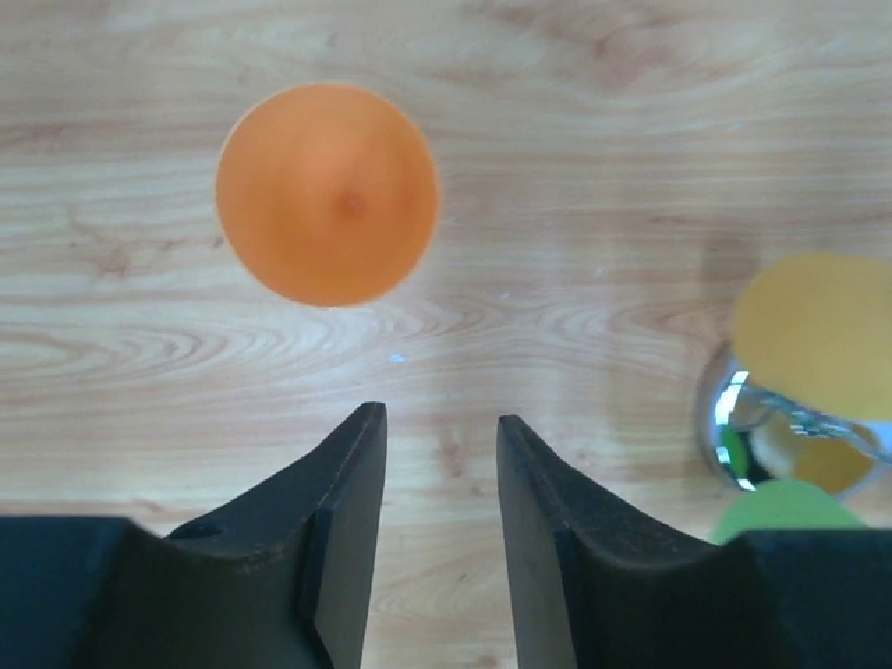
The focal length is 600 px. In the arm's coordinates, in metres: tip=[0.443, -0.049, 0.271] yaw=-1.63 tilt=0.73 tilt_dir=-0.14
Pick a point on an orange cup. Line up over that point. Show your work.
Orange cup: pixel (325, 166)
Spot straight below the gripper: (416, 312)
Error right in the image ~ -0.040 m
Error up in the image ~ 0.073 m
Image right, in the arm's axes = (cos(yaw), sin(yaw)) = (cos(-1.63), sin(-1.63)) = (-0.059, -0.998)
Image up, in the arm's axes = (-sin(yaw), cos(yaw)) = (0.998, -0.059)
Move = error right * image right + error up * image up = -0.040 * (-0.059, -0.998) + 0.073 * (0.998, -0.059) = (0.075, 0.036) m
Target = tip + move = (0.443, -0.049) + (0.075, 0.036) = (0.518, -0.013) m
Length of the move = sqrt(0.075**2 + 0.036**2) = 0.083 m
Lined up to begin with (within 0.02 m)? 0.083 >= 0.02, so no
